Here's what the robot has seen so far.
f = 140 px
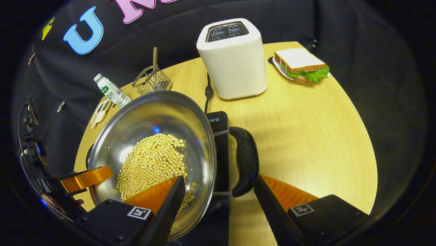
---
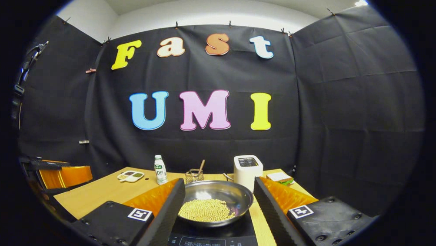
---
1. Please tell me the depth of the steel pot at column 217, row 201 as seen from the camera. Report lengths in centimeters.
46.8 centimetres.
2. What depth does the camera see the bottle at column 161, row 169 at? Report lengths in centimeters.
69.4 centimetres.
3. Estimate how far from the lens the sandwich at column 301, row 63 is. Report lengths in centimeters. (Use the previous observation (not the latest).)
25.1 centimetres.
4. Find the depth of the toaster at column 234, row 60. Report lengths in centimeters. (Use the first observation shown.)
21.9 centimetres.
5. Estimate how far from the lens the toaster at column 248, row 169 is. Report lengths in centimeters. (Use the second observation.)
56.6 centimetres.
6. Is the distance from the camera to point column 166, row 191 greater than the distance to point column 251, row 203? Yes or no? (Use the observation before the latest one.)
No.
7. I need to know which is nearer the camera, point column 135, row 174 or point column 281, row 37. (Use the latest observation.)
Point column 135, row 174.
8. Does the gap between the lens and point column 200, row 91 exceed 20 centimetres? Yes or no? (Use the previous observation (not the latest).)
Yes.
